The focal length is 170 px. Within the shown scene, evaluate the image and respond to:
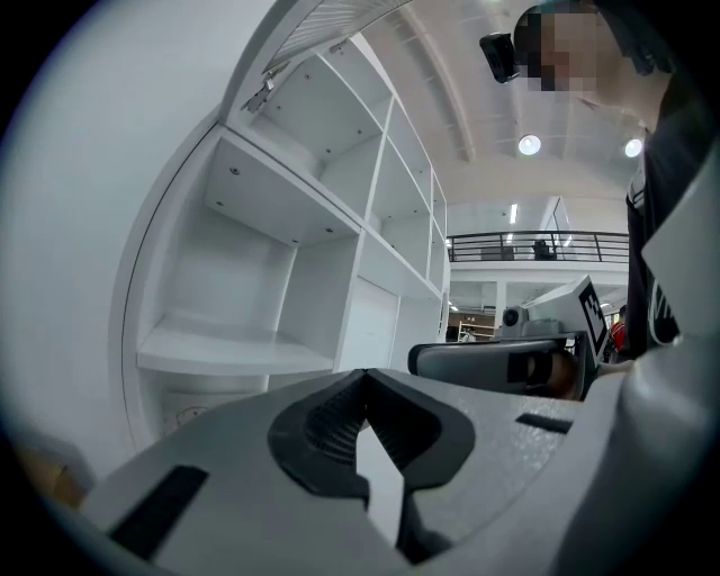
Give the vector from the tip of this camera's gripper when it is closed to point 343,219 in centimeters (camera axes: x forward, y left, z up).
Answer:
(16.9, 3.9, 16.9)

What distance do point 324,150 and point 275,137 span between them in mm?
160

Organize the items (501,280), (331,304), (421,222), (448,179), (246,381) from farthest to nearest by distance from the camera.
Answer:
1. (448,179)
2. (501,280)
3. (421,222)
4. (246,381)
5. (331,304)

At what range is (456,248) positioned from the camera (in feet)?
13.579

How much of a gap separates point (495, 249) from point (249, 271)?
494.7cm

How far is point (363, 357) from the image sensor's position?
0.748 m

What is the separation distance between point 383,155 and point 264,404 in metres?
0.616

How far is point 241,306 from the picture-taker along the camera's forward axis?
0.355m

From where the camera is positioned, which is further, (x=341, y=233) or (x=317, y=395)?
(x=341, y=233)

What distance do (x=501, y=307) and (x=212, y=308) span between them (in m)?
4.453

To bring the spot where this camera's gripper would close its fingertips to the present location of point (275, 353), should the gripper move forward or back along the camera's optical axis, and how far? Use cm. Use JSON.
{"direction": "forward", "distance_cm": 12.0}

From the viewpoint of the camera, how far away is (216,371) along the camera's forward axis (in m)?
0.134

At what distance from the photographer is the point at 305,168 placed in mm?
465

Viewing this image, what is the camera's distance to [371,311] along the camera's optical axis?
787 mm

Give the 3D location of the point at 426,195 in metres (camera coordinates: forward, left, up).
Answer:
(0.717, -0.307, 0.434)

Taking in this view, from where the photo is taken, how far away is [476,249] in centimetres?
377.7

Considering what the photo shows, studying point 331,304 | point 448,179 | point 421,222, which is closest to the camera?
point 331,304

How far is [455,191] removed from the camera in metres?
4.010

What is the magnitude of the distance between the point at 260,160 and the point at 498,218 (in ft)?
19.182

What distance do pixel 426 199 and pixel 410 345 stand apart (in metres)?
0.753

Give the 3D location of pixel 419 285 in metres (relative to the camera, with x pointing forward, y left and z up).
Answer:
(0.652, -0.226, 0.007)

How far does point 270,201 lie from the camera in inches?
9.63

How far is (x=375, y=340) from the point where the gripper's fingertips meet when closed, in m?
0.736

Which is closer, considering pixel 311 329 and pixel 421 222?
pixel 311 329

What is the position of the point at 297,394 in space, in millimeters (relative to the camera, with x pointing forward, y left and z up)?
(72, 31, -52)

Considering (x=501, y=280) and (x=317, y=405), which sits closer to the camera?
(x=317, y=405)

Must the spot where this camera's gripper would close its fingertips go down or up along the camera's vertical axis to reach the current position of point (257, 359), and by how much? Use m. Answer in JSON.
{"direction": "down", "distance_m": 0.037}
